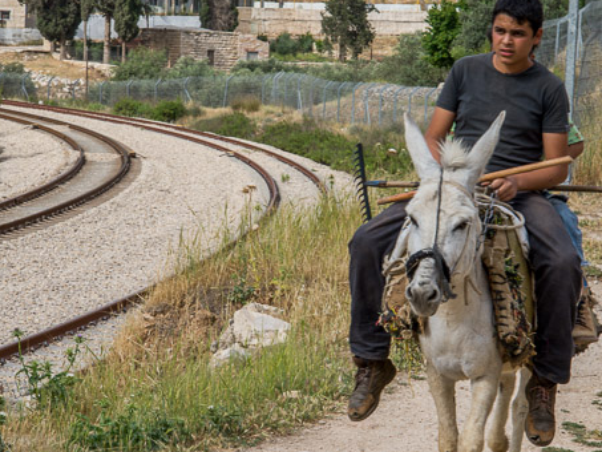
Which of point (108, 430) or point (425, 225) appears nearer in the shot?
point (425, 225)

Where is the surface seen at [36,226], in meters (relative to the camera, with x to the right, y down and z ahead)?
(-4.45, 0.01, 16.36)

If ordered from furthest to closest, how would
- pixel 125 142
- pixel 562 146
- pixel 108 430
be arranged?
pixel 125 142
pixel 108 430
pixel 562 146

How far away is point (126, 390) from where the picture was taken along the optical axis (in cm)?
782

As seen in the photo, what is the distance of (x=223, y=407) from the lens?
22.7ft

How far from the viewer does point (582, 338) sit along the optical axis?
5590 mm

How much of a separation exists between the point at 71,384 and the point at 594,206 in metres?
9.75

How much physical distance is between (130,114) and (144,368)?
114 ft

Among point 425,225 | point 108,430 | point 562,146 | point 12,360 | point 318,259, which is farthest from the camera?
point 318,259

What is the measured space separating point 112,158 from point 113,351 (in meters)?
17.5

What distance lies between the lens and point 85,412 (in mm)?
7473

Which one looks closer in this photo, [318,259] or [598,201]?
[318,259]

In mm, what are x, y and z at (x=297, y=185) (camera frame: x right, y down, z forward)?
(-87, -900, 21423)

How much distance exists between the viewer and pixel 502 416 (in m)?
5.53

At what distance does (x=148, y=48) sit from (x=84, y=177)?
54.1m

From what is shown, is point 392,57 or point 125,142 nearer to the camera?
point 125,142

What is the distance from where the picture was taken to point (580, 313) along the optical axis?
18.7 ft

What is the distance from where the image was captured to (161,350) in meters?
8.96

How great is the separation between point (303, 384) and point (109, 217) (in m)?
10.4

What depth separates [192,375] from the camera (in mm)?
7358

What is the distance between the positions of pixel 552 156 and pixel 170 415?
3.22 m

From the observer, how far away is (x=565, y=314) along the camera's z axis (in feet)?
16.9

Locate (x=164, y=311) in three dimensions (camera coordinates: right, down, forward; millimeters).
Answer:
(-1496, 937, 10591)
